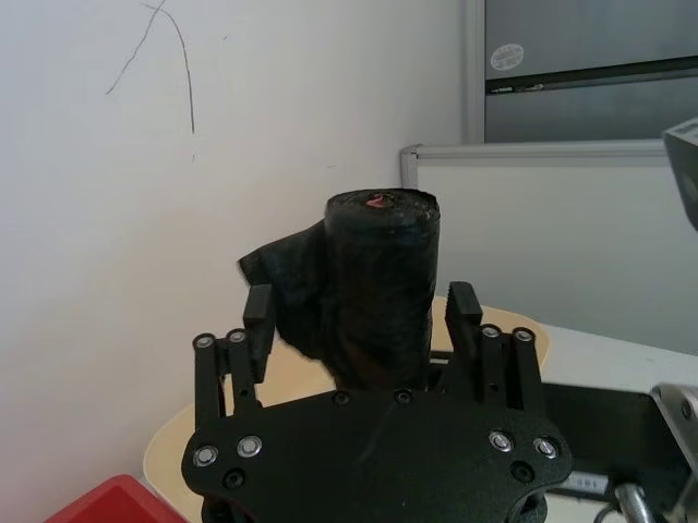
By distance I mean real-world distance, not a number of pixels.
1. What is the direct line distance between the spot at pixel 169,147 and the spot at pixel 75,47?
around 10.1 cm
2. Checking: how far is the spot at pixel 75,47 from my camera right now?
around 30.4 cm
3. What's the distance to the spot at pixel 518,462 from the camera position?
around 10.1 cm
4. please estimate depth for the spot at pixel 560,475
around 9.8 cm
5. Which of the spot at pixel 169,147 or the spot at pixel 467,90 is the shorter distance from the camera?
the spot at pixel 169,147
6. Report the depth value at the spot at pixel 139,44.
around 33.9 cm
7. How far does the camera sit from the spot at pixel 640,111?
around 78.5 cm
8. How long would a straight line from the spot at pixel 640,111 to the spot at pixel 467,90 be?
around 32.3 cm
